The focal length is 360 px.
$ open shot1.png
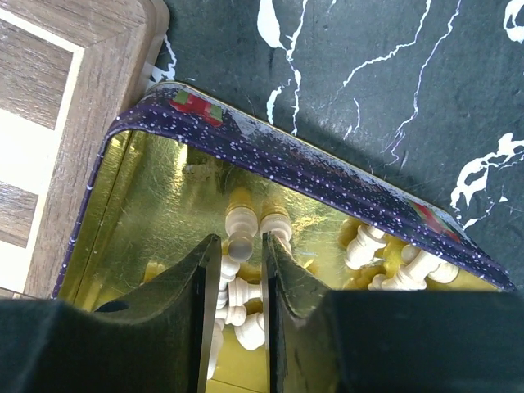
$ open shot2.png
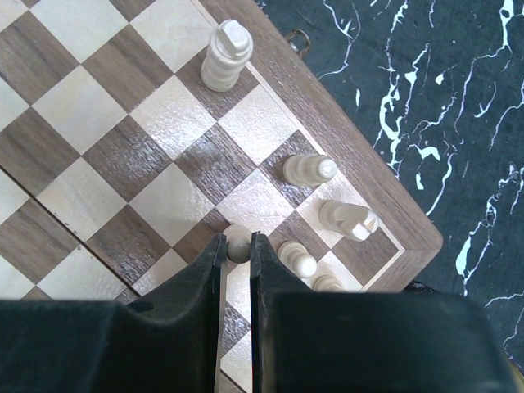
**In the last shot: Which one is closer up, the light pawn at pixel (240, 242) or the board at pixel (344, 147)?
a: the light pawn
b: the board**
a

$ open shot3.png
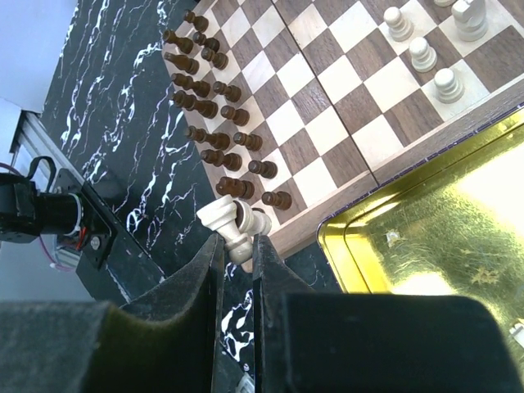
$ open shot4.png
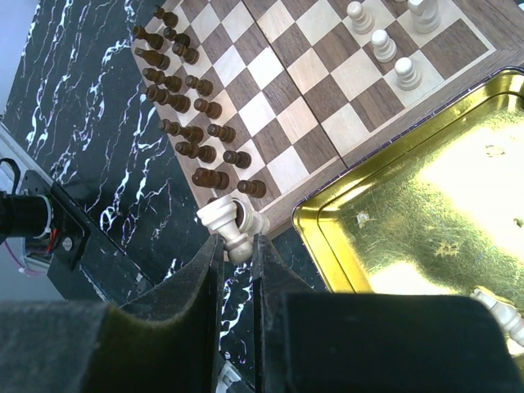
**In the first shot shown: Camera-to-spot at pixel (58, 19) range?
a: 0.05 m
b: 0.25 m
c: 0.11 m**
c

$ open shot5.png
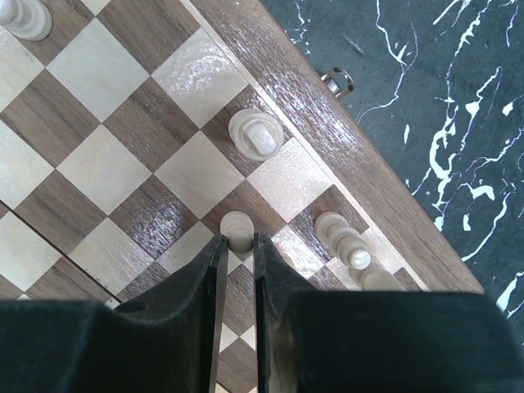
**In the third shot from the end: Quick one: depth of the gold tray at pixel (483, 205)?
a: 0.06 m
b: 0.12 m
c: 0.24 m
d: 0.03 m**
c

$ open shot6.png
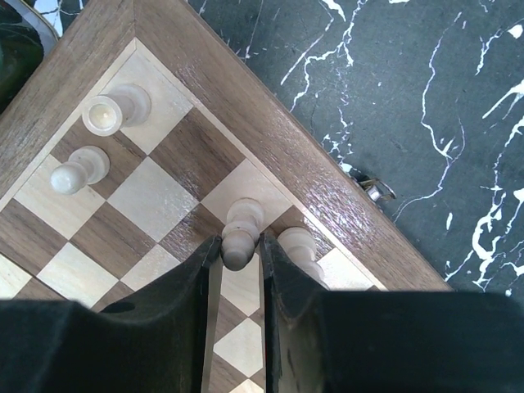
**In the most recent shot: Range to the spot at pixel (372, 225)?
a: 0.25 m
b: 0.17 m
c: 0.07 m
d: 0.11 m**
b

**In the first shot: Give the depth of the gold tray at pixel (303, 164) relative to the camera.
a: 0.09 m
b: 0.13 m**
b

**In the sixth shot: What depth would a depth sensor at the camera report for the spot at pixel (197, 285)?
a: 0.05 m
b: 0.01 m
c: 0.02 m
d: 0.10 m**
d

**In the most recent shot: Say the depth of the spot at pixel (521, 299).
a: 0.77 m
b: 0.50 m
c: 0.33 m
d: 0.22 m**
d

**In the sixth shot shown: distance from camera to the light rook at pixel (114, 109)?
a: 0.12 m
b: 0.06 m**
a

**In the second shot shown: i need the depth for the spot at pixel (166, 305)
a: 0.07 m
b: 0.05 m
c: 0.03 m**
a

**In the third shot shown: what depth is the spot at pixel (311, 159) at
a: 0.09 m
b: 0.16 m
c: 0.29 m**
c

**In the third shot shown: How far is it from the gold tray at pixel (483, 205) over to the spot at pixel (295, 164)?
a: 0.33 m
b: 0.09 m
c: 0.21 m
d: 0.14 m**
d

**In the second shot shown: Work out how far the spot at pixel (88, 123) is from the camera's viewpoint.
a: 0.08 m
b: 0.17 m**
b

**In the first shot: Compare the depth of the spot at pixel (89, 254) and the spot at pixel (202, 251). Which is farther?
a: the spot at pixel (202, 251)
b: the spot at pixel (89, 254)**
b

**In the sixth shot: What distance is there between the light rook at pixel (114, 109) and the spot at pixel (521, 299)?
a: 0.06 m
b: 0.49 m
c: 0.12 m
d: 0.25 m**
d

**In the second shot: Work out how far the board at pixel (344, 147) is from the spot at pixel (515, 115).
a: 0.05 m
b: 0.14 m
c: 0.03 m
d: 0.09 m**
b

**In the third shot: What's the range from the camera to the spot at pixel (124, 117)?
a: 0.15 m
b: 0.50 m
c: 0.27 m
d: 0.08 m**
b

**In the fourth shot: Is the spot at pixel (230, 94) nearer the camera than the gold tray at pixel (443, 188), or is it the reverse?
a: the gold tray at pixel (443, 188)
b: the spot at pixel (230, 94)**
a

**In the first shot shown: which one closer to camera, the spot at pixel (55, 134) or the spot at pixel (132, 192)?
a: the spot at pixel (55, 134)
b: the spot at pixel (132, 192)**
a

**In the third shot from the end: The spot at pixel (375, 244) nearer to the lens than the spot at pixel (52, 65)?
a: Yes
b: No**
a

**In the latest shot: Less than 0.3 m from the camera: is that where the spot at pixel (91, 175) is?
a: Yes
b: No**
a

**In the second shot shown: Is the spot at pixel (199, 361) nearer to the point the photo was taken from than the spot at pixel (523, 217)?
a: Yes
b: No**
a

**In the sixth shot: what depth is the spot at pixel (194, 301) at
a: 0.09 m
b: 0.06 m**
a

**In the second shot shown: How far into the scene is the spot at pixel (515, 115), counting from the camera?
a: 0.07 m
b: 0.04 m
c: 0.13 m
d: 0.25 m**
d

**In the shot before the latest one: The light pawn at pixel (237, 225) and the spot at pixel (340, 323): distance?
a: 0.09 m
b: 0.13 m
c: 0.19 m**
b

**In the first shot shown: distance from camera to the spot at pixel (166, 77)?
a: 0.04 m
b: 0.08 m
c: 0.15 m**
c

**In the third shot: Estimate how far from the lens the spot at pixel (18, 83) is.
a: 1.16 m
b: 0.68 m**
b

